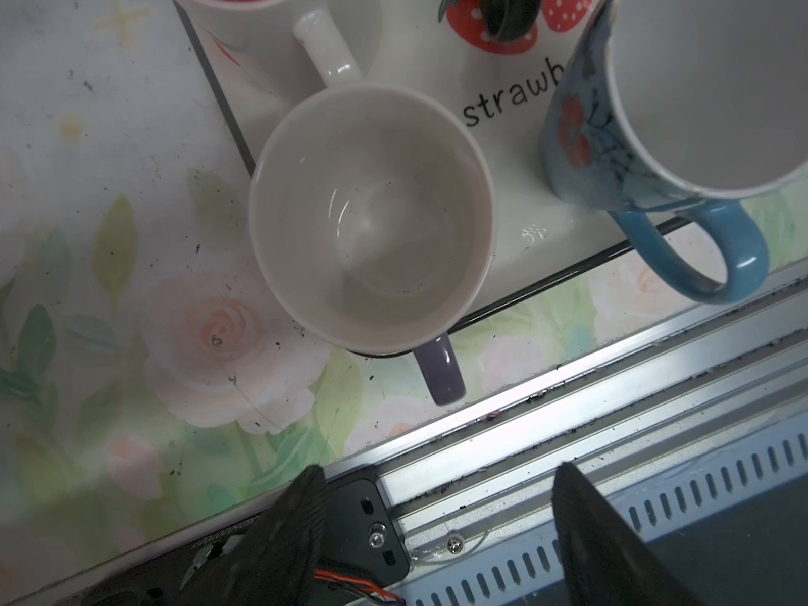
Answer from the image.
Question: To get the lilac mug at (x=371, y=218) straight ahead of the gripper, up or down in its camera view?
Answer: up

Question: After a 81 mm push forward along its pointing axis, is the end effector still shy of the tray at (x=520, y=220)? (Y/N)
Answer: Y

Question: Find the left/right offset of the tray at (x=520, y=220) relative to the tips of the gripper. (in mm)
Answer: right by 50

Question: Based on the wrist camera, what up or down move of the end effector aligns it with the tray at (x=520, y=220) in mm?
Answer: up by 31

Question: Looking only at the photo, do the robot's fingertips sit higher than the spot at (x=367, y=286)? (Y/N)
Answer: N

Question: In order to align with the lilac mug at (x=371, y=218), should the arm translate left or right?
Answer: left

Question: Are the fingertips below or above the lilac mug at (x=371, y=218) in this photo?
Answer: below

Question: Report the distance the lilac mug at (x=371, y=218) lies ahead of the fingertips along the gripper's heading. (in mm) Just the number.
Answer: 139

